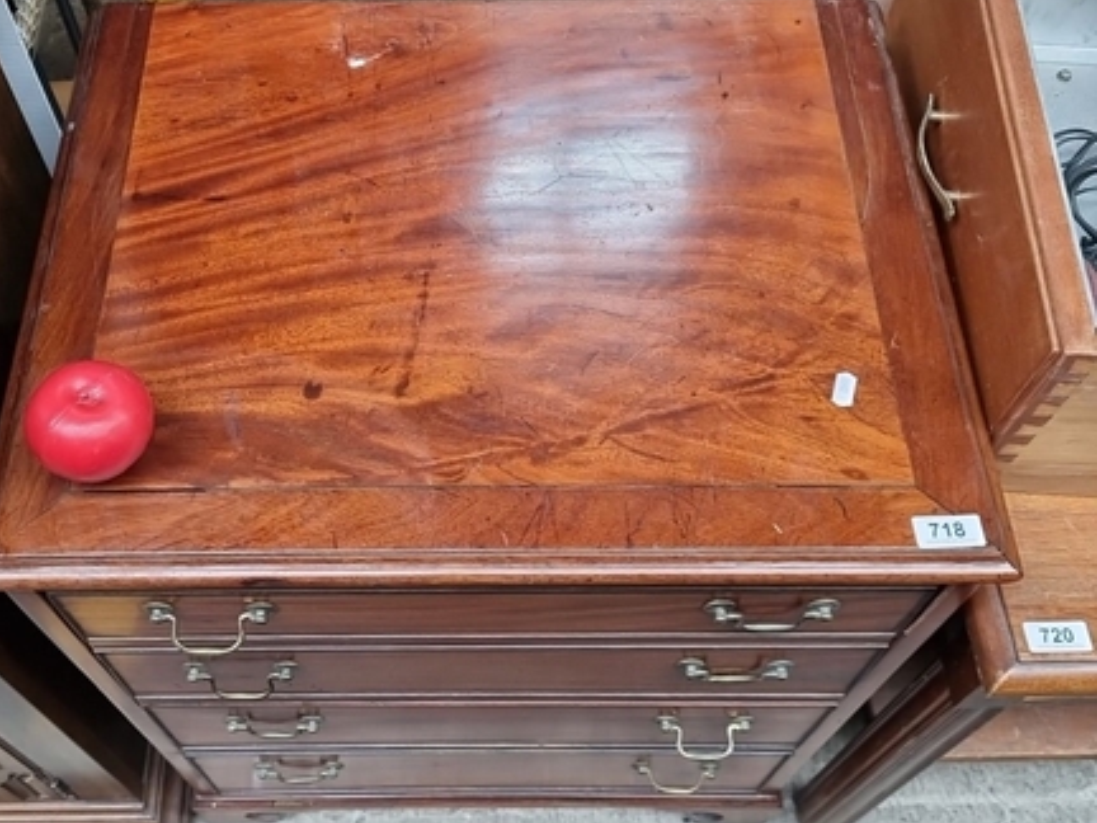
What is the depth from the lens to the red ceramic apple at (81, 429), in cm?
80.5
